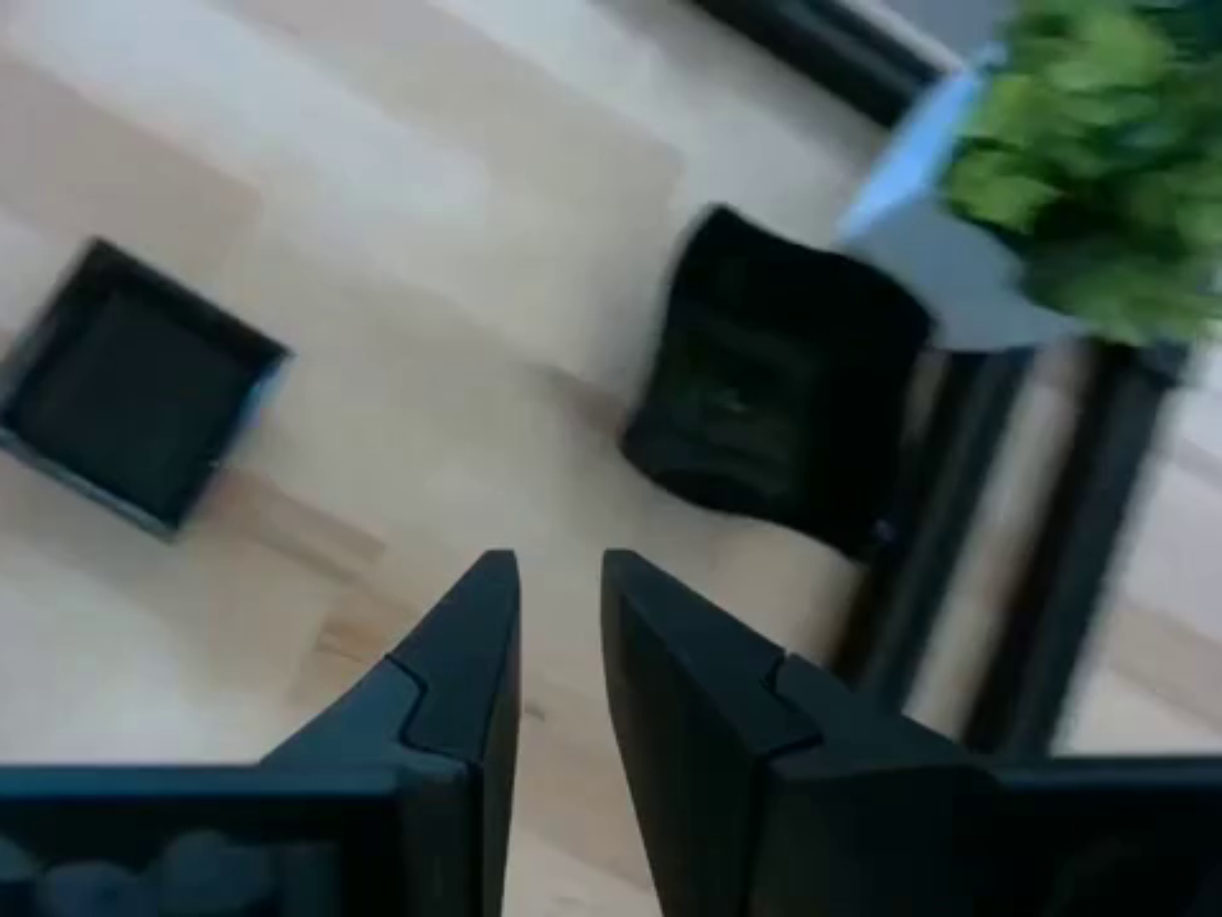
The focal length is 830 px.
<question>Do you know how wide the small square black plate seen at (115, 398) is? Answer in cm.</question>
<answer>roughly 6.1 cm</answer>
<question>What depth does the camera see the small square black plate seen at (115, 398) at? Answer in cm.</question>
<answer>roughly 22.9 cm</answer>
